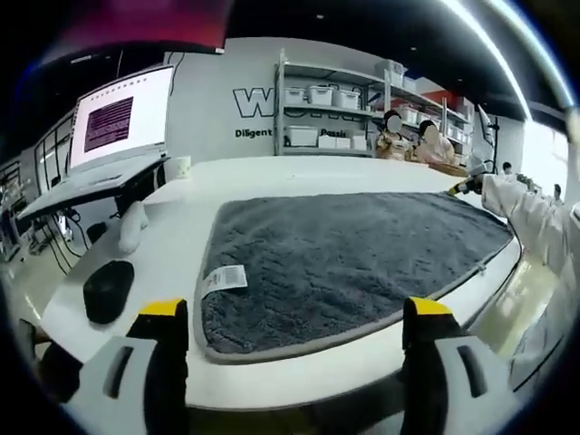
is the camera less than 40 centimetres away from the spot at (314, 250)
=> yes
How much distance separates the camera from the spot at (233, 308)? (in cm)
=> 15.2 centimetres
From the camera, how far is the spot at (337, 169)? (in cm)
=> 74.8 centimetres
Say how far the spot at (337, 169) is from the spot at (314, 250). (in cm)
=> 57.8 centimetres
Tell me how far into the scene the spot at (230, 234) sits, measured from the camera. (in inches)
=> 10.6 inches
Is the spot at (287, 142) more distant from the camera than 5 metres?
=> no
